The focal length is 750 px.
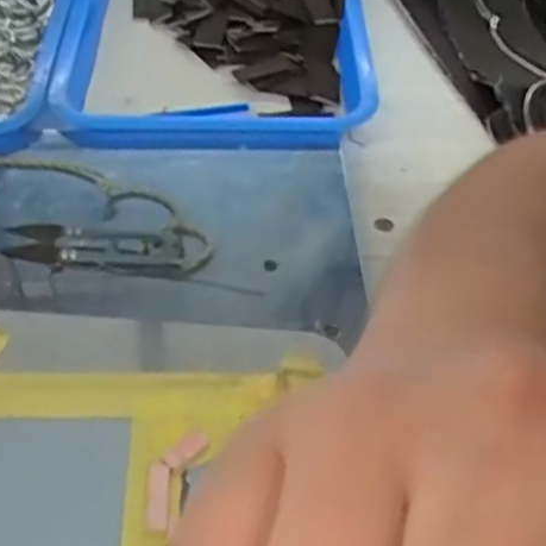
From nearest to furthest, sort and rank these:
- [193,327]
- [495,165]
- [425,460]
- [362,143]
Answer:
[425,460]
[495,165]
[193,327]
[362,143]

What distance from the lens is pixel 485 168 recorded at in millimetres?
334

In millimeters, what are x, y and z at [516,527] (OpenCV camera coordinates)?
(33, 35, 104)

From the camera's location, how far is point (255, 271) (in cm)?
42.3

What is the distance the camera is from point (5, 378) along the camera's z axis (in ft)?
1.192

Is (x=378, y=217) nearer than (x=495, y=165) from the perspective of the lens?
No

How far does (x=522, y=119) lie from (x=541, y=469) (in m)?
0.458

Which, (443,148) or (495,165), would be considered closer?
(495,165)

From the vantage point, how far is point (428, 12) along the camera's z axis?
62.3 cm

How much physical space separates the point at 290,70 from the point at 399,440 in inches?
18.94

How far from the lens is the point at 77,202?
45.9 cm

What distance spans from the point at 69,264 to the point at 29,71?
20.0 centimetres

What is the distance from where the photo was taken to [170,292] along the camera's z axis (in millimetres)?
408

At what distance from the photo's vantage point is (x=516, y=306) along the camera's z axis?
0.252 metres

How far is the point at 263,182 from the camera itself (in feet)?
1.552

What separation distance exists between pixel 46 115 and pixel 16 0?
157 mm

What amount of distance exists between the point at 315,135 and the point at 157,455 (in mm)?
249

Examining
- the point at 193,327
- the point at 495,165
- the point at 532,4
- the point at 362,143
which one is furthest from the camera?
the point at 532,4

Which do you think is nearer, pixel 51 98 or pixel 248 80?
pixel 51 98

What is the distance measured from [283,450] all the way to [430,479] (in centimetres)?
2.7

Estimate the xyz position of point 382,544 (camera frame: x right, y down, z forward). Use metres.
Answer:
(0.016, 0.039, 0.108)

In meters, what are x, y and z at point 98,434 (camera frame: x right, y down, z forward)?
(-0.082, 0.076, 0.347)

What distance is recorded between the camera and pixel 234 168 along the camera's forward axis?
1.560ft
